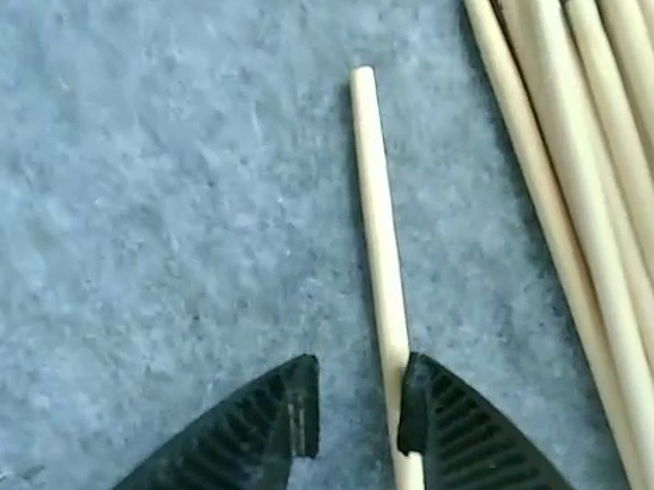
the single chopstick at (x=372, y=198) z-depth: 12 centimetres
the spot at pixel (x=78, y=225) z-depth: 13 centimetres
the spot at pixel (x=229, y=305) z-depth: 13 centimetres
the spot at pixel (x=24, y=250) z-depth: 13 centimetres
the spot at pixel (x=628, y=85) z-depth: 12 centimetres
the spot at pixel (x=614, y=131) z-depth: 12 centimetres
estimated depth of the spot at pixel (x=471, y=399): 11 centimetres
